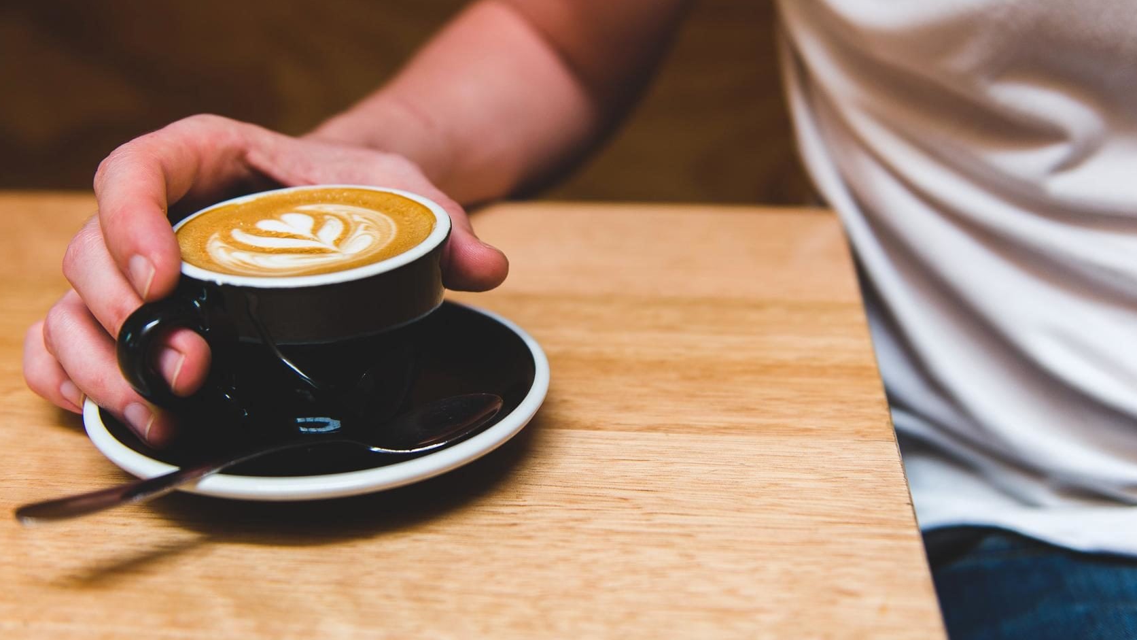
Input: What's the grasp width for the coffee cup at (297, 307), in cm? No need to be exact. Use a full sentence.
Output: The coffee cup at (297, 307) is approximately 10 centimeters in width.
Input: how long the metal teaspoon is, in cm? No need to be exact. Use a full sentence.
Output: The real-world length of the metal teaspoon comes to approximately 14 centimeters.
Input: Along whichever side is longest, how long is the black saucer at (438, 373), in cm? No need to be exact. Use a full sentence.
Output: Judging from the image, the black saucer at (438, 373) is about 14 centimeters long.
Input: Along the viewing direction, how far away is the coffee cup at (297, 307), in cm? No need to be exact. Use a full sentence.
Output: The coffee cup at (297, 307) has a depth from the camera of 45 centimeters.
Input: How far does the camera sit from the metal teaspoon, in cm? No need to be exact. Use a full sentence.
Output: The camera is separated from the metal teaspoon by 46 centimeters.
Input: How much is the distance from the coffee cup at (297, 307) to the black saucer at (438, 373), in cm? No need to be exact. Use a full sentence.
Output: Between the coffee cup at (297, 307) and the black saucer at (438, 373), the distance is 7 centimeters.
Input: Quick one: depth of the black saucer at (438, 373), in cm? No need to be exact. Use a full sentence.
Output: In this image, the depth of the black saucer at (438, 373) is roughly 50 centimeters.
